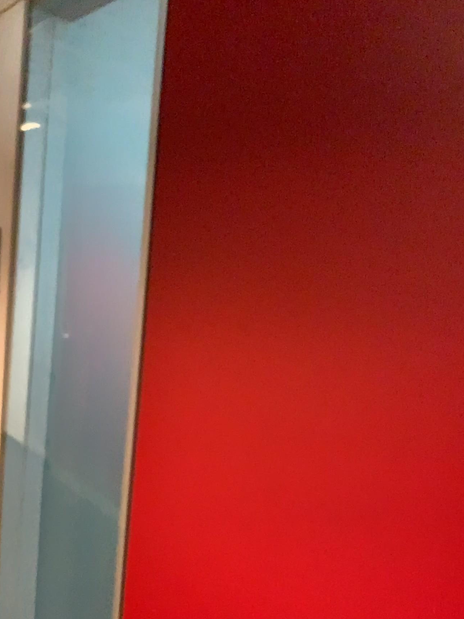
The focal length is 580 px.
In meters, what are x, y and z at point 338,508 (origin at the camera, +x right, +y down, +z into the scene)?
(0.10, 0.19, 0.57)

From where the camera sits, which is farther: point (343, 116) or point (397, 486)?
point (343, 116)

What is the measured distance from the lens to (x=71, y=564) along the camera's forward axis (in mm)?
1197

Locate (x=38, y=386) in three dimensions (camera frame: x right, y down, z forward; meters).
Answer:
(-0.40, 0.16, 1.19)

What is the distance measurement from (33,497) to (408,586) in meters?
0.90

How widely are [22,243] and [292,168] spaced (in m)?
0.71

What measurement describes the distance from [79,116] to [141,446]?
0.70 meters

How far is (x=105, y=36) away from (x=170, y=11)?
390mm

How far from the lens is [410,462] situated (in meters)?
0.51

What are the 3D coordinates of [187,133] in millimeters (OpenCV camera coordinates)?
(-57, -224, 741)

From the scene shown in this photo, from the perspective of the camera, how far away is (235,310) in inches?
26.6

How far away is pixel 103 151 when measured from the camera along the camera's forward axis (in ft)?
3.59

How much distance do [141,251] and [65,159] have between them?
0.48 metres

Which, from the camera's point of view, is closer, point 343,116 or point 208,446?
point 343,116

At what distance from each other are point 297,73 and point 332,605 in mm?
535

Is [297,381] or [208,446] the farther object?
[208,446]

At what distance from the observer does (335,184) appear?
1.88ft

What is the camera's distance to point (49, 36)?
44.0 inches

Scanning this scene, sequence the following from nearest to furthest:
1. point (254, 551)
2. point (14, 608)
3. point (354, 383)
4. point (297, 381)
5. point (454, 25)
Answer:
point (454, 25), point (354, 383), point (297, 381), point (254, 551), point (14, 608)

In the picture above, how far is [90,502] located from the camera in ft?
3.76

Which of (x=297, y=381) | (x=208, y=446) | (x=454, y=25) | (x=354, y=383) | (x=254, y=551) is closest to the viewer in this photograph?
(x=454, y=25)

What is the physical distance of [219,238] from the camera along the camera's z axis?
70cm

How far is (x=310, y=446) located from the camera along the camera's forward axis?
23.3 inches
